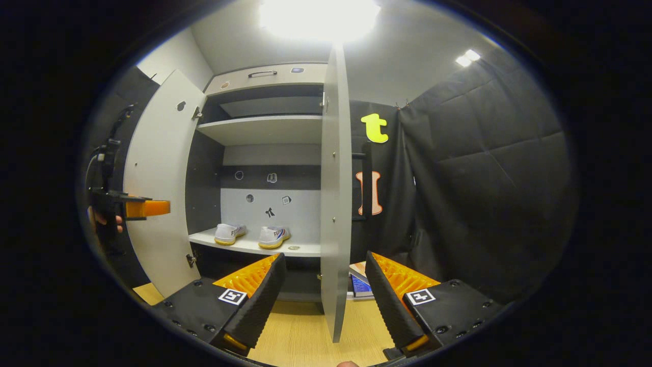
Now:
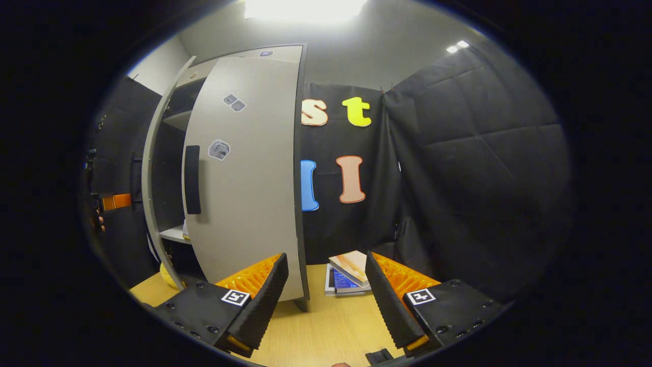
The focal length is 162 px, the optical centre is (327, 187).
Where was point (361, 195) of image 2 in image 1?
[379, 209]
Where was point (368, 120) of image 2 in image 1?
[385, 137]
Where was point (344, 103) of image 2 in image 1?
[363, 119]
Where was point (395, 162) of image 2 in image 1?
[410, 177]
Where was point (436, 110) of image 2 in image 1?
[448, 127]
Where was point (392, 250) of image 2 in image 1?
[406, 259]
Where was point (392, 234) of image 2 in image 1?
[406, 244]
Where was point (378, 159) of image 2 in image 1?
[395, 174]
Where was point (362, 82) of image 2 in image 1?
[379, 98]
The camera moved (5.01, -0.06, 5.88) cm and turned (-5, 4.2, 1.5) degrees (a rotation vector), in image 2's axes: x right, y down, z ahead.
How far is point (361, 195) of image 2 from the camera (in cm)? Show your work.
Same point in image 1: (379, 209)
Lens distortion: small
With the camera's turn undone = (379, 209) rotated by (5, -4.2, -1.5) degrees = (366, 193)
Parallax in x = 366 − 361 = 5 px, too small to triangulate
Estimated depth ≈ 98.2 cm
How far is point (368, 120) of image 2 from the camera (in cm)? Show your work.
Same point in image 1: (385, 137)
Lens distortion: too large to triangulate
Estimated depth ≈ 98.7 cm
